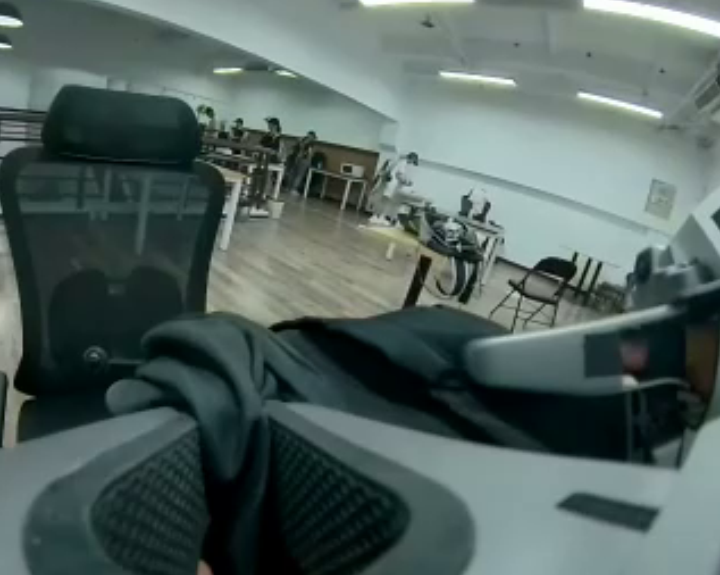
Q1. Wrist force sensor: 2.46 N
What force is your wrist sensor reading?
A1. My wrist force sensor reads 2.46 N.

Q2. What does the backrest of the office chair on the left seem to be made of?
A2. It seems to be made of black mesh.

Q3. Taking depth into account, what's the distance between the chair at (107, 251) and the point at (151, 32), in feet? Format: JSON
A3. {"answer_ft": 15}

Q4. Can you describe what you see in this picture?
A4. I see a large bright room with a wood-look floor, a black office chair and dark cloth close to my gripper, and tables, equipment and a few people in the background.

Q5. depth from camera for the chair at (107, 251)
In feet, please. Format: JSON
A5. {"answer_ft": 2}

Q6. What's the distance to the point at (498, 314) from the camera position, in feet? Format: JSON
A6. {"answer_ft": 12}

